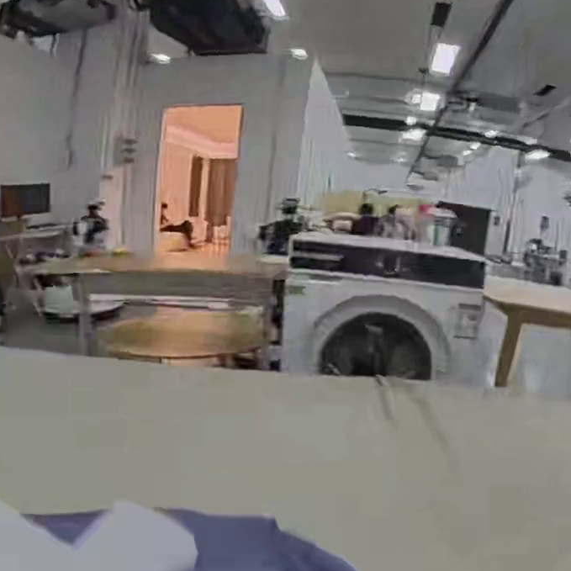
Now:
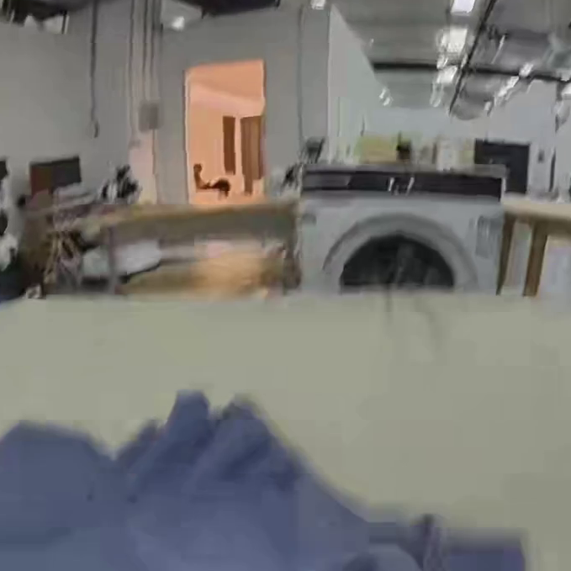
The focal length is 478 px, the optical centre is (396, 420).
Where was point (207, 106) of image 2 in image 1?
[180, 145]
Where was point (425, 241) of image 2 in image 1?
[406, 322]
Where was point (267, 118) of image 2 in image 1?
[239, 164]
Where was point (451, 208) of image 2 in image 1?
[434, 292]
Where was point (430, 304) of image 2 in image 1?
[426, 399]
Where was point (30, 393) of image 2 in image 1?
[33, 473]
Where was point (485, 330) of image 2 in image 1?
[478, 432]
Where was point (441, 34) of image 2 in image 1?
[414, 93]
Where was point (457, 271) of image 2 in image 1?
[434, 351]
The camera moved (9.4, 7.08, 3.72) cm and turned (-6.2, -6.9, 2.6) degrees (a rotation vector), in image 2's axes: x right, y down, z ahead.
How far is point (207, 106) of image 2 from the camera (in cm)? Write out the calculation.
Same point in image 1: (180, 145)
Lens distortion: too large to triangulate
Depth by eye ~ 517.8 cm
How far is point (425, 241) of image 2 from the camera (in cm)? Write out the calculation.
Same point in image 1: (406, 322)
Lens distortion: too large to triangulate
Depth by eye ~ 131.0 cm
